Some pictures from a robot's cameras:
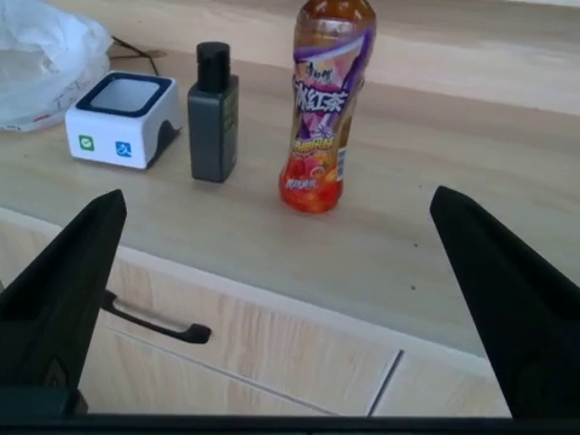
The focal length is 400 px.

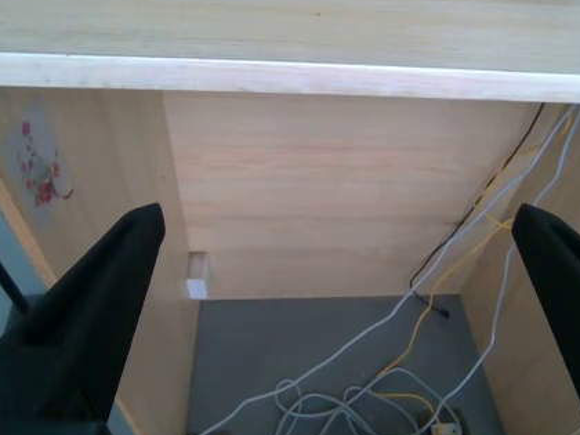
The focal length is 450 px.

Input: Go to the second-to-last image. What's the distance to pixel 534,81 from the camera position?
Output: About 612 mm.
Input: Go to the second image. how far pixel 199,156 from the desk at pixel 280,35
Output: About 647 mm.
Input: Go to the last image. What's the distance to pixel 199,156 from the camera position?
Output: About 888 mm.
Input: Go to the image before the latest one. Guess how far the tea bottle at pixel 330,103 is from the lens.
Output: About 326 mm.
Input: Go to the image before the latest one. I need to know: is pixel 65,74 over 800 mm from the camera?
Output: No.
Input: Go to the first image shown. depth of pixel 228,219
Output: About 383 mm.
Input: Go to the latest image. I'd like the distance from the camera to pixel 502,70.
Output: About 246 mm.
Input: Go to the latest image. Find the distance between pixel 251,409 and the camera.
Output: About 1046 mm.
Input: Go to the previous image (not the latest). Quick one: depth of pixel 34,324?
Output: About 69 mm.
